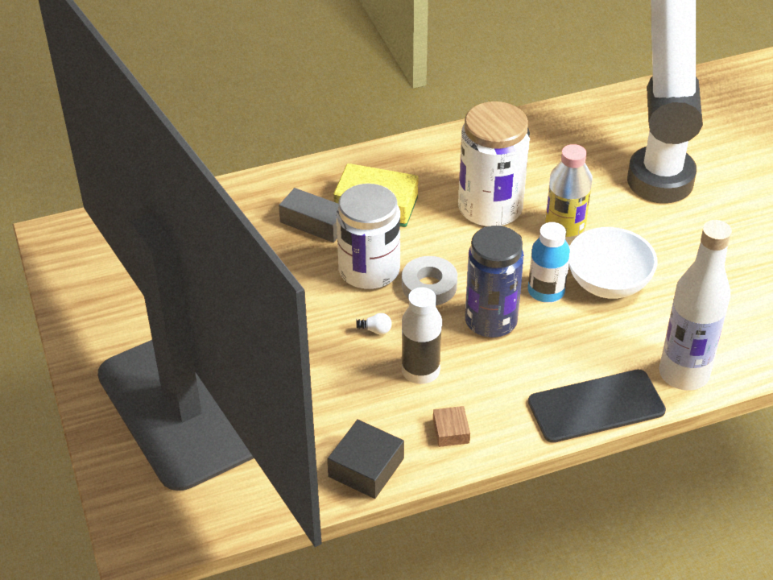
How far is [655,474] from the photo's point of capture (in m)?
2.387

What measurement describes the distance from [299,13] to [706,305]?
2066 mm

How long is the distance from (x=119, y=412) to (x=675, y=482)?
1152mm

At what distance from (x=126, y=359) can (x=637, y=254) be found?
0.650 meters

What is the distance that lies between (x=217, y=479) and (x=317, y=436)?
0.125m

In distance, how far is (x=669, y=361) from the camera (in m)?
1.593

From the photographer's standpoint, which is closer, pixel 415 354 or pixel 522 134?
pixel 415 354

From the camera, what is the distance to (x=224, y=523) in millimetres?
1482

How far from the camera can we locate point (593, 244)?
1748 mm

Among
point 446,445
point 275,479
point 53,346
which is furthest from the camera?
point 53,346

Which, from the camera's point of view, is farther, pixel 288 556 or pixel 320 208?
pixel 288 556

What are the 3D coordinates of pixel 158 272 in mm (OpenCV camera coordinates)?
(-232, -18, 1394)

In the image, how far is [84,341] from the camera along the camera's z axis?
1.668 metres

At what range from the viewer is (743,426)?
246.1 cm

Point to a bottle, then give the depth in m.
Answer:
[697,312], 1.517 m

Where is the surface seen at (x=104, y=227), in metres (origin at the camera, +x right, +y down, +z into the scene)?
(-0.341, -0.075, 1.657)

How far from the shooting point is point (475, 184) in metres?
1.757

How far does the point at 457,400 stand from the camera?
5.249 ft
